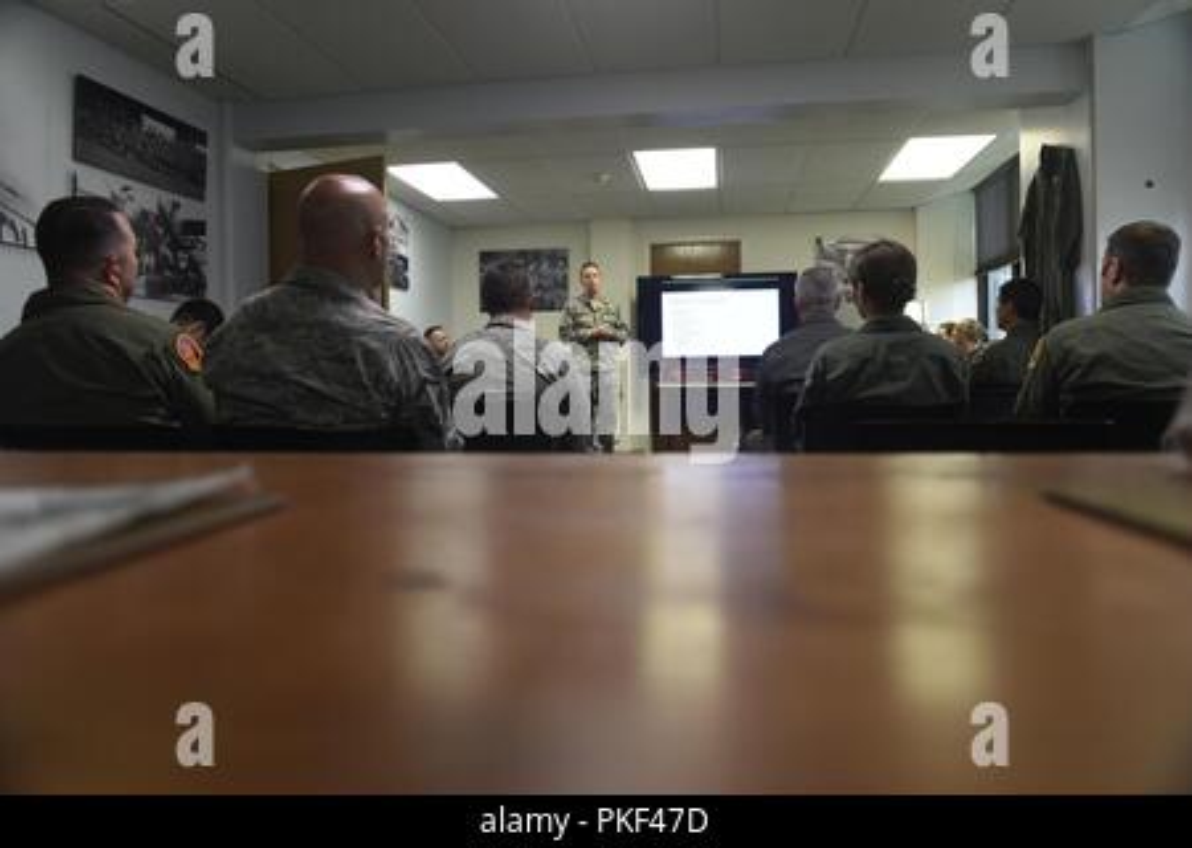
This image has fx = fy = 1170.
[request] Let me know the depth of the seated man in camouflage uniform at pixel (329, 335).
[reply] It's 293.1 centimeters away.
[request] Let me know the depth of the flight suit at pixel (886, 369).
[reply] It's 343.6 centimeters away.
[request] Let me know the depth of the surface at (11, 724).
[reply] It's 161.6 centimeters away.
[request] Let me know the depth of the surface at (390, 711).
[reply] It's 162.5 centimeters away.
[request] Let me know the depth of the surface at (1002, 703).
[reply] It's 162.9 centimeters away.
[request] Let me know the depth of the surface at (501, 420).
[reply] It's 359.8 centimeters away.
